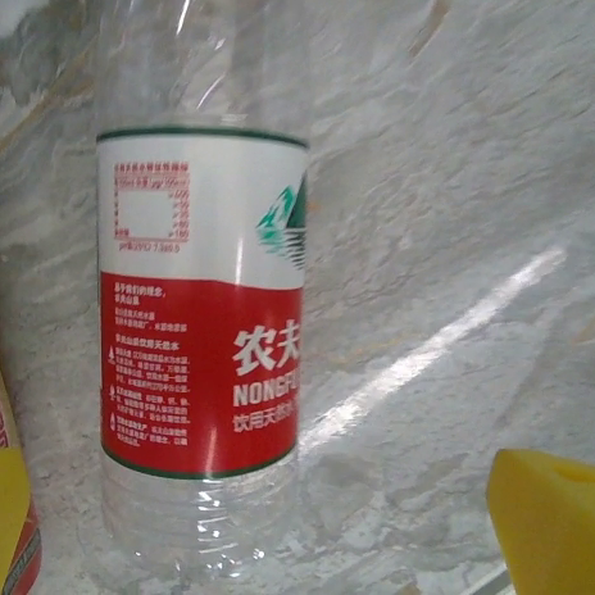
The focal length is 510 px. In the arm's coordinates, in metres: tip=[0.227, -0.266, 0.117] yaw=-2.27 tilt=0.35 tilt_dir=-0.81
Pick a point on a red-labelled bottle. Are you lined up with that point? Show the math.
Red-labelled bottle: at (199, 366)
Where the gripper would land: (250, 405)
Offset right in the picture ≈ -0.012 m
Offset up in the picture ≈ 0.012 m
Picture right, in the arm's axes = (cos(yaw), sin(yaw)) = (cos(-2.27), sin(-2.27)) = (-0.644, -0.765)
Picture up, in the arm's axes = (-sin(yaw), cos(yaw)) = (0.765, -0.644)
Move = offset right × picture right + offset up × picture up = -0.012 × (-0.644, -0.765) + 0.012 × (0.765, -0.644) = (0.017, 0.001) m
New position = tip + move = (0.227, -0.266) + (0.017, 0.001) = (0.244, -0.265) m
Distance to move = √(0.017² + 0.001²) = 0.017 m
Lined up (within 0.02 m)? 0.017 < 0.02, so yes
